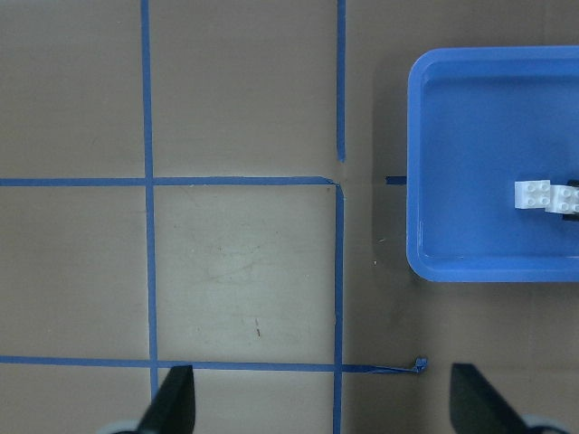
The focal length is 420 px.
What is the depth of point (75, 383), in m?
0.564
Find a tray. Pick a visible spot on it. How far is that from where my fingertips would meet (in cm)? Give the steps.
Where the fingertips would meet: at (324, 369), depth ~ 16.0 cm
Tray: at (417, 180), depth ~ 48.5 cm
Ahead = object depth - fingertip depth = 48.5 - 16.0 = 32.5 cm
Right of the fingertips ~ 13.3 cm
Down from the fingertips ~ -10.2 cm
Distance = sqrt(ahead**2 + right**2 + down**2) = sqrt(32.5**2 + 13.3**2 + (-10.2)**2) = 36.6 cm
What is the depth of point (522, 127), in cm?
50.3
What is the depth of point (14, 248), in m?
0.554
